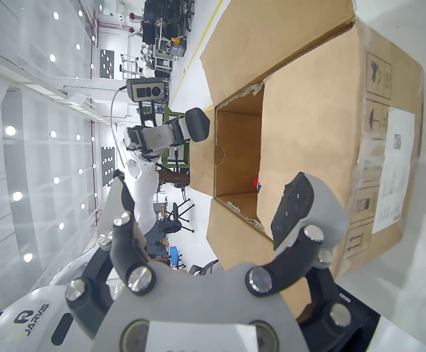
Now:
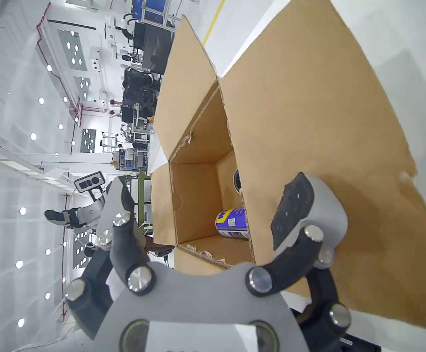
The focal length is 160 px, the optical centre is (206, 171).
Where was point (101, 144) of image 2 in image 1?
[120, 69]
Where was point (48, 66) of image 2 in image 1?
out of view
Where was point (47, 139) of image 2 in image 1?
[66, 61]
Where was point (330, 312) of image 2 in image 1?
on the gripper
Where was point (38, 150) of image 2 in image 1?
[59, 73]
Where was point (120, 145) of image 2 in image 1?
[140, 72]
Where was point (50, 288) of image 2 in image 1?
[84, 201]
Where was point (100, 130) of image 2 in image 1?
[119, 52]
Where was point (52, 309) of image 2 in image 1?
[87, 216]
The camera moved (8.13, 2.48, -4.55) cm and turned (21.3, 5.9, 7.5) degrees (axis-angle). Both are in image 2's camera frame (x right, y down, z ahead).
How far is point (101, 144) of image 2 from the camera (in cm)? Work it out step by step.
Same point in image 1: (120, 69)
Lens distortion: small
Corrected for the turn = (120, 69) rotated by (-21.3, -5.9, -7.5) degrees = (103, 147)
Disparity in y = 147 - 144 = 3 px, too small to triangulate
Estimated depth ~ 578.0 cm
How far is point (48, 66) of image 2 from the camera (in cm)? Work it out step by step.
Same point in image 1: out of view, so can't triangulate
Estimated depth ~ 433.3 cm
